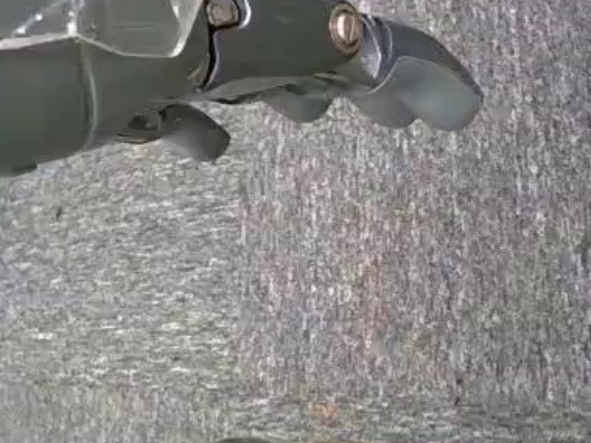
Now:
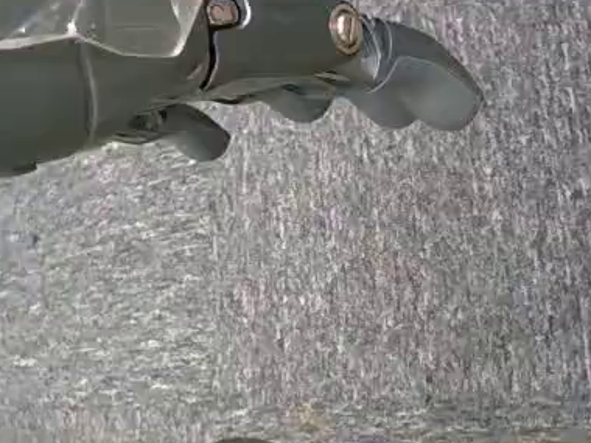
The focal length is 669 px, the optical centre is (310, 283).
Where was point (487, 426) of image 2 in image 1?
[517, 433]
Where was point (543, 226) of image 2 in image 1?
[589, 231]
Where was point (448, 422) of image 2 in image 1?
[477, 426]
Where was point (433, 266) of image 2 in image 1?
[470, 265]
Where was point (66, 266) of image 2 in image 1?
[89, 241]
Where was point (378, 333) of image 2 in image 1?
[409, 330]
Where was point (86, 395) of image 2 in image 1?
[104, 373]
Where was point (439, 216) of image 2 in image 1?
[479, 214]
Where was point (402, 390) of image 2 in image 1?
[430, 391]
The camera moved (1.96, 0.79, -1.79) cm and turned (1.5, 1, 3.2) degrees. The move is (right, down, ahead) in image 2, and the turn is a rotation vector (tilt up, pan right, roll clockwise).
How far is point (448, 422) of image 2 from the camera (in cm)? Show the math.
In image 1: (477, 426)
Lens distortion: small
With the camera's turn undone = (477, 426) rotated by (-1.5, -1, -3.2) degrees = (474, 434)
Disparity in x = 474 - 448 = 26 px
Pixels from centre = 474 - 310 = 164 px
Depth = (focal length * move right - pixels from centre * move ahead) / disparity = (669 * 1.96 - 164 * (-1.79)) / 26 = (1311.24 - (-293.56)) / 26 = 1604.8 / 26 = 61.7 cm
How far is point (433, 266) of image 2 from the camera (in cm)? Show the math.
In image 1: (470, 265)
Lens distortion: small
With the camera's turn undone = (470, 265) rotated by (-1.5, -1, -3.2) degrees = (457, 274)
Disparity in x = 457 - 433 = 24 px
Pixels from centre = 457 - 310 = 147 px
Depth = (focal length * move right - pixels from centre * move ahead) / disparity = (669 * 1.96 - 147 * (-1.79)) / 24 = (1311.24 - (-263.13)) / 24 = 1574.37 / 24 = 65.6 cm
